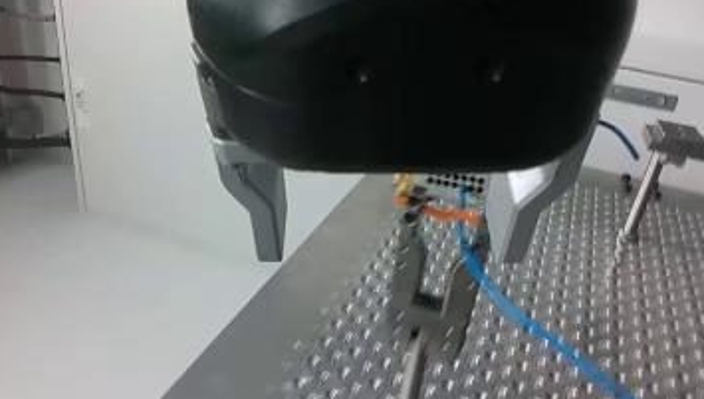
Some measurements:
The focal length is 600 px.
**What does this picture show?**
A black gripper with two grey fingers is above a metal surface covered in a regular pattern of holes or bumps, with a blue tube, a forked dark grey piece and some orange parts on or over it.

**What's the distance to the post near (407,384) from the camera position?**
25.4 cm.

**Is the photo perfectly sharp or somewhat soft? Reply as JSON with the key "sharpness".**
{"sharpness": "somewhat soft"}

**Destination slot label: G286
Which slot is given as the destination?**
The destination slot is G286.

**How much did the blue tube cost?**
The photo can't show what the blue tube cost.

